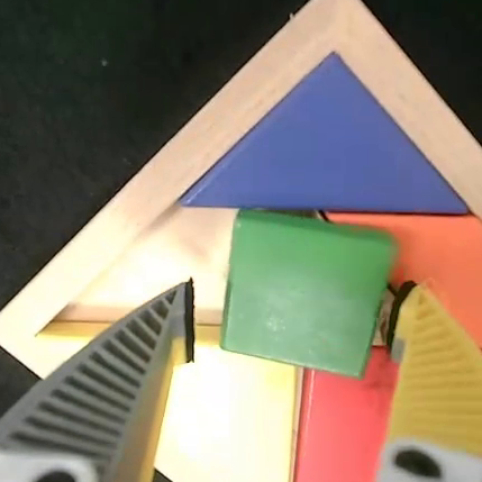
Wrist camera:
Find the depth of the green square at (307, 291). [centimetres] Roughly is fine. 13
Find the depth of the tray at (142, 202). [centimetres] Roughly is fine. 14
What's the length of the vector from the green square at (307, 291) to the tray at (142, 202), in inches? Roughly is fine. 2
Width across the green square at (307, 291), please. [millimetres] 41
